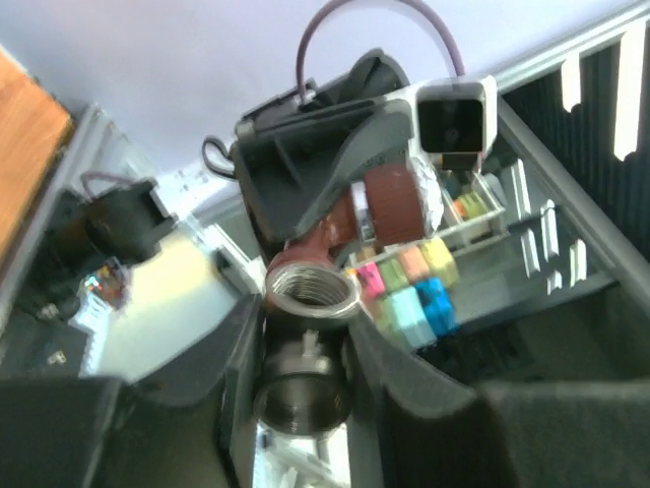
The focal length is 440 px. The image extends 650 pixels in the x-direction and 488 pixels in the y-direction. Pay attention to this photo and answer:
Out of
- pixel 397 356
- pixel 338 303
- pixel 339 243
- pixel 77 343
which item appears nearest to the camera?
pixel 397 356

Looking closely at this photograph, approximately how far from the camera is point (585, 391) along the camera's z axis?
0.035 meters

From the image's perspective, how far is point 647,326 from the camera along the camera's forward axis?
12.210ft

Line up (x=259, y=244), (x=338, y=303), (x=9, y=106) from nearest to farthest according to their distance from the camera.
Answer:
(x=338, y=303)
(x=259, y=244)
(x=9, y=106)

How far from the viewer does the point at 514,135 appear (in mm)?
4794

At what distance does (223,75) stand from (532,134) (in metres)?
4.858

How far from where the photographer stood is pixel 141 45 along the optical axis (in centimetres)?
66.0

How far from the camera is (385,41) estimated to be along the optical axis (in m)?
0.714

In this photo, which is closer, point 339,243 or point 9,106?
point 339,243

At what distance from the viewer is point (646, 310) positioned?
3.648 meters

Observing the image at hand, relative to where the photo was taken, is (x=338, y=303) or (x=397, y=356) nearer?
(x=397, y=356)

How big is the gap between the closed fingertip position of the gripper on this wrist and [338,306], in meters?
0.031

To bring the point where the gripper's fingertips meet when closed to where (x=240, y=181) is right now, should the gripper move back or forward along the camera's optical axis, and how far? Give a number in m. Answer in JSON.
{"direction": "forward", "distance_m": 0.056}

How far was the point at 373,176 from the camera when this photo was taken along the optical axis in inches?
7.47

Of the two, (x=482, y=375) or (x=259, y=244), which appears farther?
(x=482, y=375)

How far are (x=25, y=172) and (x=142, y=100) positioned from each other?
26.2cm

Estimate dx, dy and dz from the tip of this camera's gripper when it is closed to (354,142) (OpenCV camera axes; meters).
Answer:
(0.021, -0.068, 0.062)

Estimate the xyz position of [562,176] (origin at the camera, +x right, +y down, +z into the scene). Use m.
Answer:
(2.332, -0.664, 4.395)

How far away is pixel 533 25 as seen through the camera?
0.727m

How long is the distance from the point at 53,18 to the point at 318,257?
0.679m

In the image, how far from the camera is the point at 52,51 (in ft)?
2.120

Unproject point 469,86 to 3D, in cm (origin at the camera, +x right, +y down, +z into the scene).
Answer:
(8.2, -8.9, 25.3)

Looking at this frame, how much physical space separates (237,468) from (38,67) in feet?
2.593

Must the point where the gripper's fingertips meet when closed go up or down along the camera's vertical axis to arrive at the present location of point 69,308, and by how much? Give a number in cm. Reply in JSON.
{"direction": "down", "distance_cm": 5.5}

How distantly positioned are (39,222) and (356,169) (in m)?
0.460

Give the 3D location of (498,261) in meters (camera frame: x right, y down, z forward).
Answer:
(1.702, 0.177, 4.381)
